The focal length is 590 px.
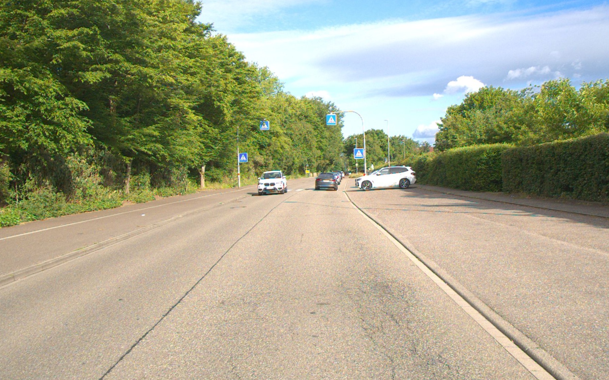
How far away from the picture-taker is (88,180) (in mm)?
24064

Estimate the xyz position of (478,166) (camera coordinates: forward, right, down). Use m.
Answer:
(30.55, 9.14, -1.19)

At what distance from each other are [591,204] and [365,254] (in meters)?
10.6

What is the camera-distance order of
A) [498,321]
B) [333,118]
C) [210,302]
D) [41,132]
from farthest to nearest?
[333,118] → [41,132] → [210,302] → [498,321]

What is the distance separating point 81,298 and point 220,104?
3756cm

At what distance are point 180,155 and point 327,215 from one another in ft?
61.2

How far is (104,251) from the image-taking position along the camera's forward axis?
487 inches

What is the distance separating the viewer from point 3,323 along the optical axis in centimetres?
636

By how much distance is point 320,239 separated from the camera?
1256 centimetres

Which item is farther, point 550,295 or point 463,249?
point 463,249

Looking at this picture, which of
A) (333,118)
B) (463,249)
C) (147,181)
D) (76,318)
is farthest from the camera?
(333,118)

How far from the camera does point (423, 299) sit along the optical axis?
675 centimetres

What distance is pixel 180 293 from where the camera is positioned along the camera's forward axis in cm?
741

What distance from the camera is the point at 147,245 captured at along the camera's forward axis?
12.9 m

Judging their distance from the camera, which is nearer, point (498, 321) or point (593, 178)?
point (498, 321)

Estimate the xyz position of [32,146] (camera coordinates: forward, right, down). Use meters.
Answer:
(23.74, -10.90, -1.67)

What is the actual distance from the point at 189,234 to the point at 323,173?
111 ft

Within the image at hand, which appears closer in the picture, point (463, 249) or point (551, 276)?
point (551, 276)

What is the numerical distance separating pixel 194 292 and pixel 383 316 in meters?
2.52

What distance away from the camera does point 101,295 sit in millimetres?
7573

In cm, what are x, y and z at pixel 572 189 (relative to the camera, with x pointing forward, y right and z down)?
(2061, 953, -1)

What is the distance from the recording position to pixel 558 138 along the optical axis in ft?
69.4

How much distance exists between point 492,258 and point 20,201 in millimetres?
18390
